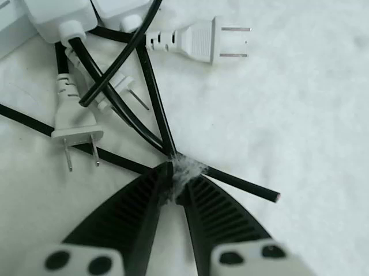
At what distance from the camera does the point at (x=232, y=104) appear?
Around 0.139 metres

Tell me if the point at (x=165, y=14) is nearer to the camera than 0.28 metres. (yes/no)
Yes

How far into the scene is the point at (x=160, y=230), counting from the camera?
Around 0.133 metres

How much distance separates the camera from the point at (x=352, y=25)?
Around 0.142 metres

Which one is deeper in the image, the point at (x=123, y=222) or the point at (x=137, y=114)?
The point at (x=137, y=114)

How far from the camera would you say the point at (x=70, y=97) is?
Around 0.131 metres

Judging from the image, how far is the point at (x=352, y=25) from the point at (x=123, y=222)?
Around 0.153 metres

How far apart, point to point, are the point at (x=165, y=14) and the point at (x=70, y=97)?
Around 0.068 metres

